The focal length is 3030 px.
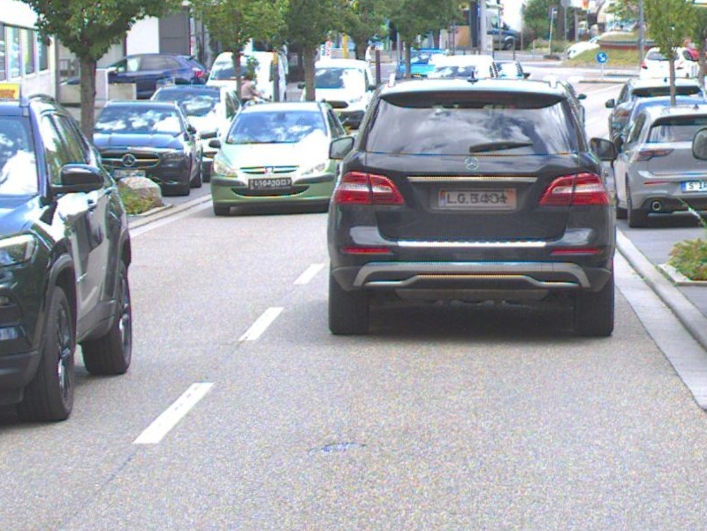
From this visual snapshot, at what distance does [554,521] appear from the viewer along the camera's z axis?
1147 centimetres

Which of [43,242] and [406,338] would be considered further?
[406,338]

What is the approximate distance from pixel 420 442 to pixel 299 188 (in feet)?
91.4

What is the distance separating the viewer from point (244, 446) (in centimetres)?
1414

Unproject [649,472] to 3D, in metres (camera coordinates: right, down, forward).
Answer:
(1.27, 0.89, 13.05)

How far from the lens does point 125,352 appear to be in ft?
59.3

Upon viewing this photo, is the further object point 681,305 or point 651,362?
point 681,305

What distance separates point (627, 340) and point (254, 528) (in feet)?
28.9

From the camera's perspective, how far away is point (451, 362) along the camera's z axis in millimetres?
18266

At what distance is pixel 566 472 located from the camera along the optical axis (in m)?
13.0

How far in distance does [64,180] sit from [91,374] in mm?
2183

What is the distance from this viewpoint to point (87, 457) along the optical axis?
44.6 ft

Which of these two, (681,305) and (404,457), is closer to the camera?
(404,457)

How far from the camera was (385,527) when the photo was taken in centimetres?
1133

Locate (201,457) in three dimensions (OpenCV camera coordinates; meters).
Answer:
(-0.69, 0.86, 13.80)

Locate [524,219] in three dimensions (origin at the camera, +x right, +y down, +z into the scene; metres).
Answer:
(1.08, -0.29, 19.18)

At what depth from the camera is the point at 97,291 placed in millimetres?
15762

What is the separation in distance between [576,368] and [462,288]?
4.84 feet

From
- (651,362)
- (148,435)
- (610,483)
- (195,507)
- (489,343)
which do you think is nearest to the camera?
(195,507)

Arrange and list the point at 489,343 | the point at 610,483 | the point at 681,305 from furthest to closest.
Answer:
the point at 681,305, the point at 489,343, the point at 610,483

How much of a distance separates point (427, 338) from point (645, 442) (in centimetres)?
601

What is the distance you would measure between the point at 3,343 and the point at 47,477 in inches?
81.9

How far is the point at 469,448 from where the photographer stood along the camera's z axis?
13991 millimetres
